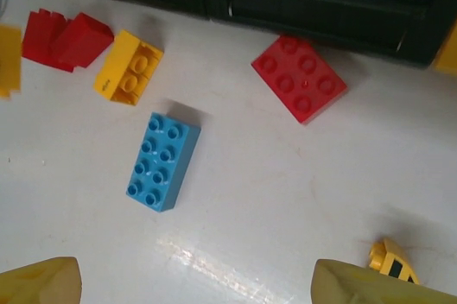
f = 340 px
The estimate for the length of the red brick at pixel x=299, y=76 is 4.8 cm.
The estimate for the length of the blue brick at pixel x=163, y=161 is 6.3 cm.
The distance from the blue brick at pixel x=163, y=161 to the red brick at pixel x=299, y=76 is 10.0 cm.
To grasp the blue brick at pixel x=163, y=161, the gripper must open about 3.7 cm.
The width across the red brick at pixel x=299, y=76 works out to 3.1 cm.
The red brick at pixel x=299, y=76 sits 19.2 cm from the camera.
